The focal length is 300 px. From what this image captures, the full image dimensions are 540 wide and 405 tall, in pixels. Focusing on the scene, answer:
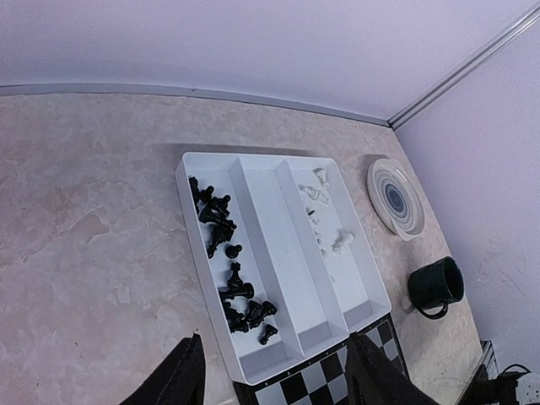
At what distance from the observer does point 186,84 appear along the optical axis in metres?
0.456

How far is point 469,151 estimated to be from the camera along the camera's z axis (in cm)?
69.2

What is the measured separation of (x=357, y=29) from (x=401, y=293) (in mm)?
482

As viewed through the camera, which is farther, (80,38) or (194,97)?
(194,97)

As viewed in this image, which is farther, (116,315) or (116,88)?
(116,88)

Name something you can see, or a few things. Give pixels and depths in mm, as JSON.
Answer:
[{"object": "white three-compartment tray", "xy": [283, 245], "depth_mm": 398}, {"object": "dark mug", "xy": [436, 285], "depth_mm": 460}, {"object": "striped plate", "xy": [395, 197], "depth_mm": 612}]

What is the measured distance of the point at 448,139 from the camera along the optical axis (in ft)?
2.421

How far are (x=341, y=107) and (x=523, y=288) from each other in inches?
27.67

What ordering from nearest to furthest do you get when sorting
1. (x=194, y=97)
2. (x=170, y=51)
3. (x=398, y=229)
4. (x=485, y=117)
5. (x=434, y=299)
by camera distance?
1. (x=170, y=51)
2. (x=194, y=97)
3. (x=434, y=299)
4. (x=398, y=229)
5. (x=485, y=117)

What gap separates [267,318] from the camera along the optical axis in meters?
0.334

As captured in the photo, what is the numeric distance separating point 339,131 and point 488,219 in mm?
492

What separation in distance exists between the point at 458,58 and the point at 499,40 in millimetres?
140

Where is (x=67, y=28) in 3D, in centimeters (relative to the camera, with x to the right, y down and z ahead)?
(-25.4, -21.8, 26.5)

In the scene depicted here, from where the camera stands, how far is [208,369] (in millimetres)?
273

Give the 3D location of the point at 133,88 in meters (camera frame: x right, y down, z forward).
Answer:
(-0.210, -0.176, 0.400)

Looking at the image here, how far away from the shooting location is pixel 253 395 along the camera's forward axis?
26.9 cm

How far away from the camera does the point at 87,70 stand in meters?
0.342

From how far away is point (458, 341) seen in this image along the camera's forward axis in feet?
1.801
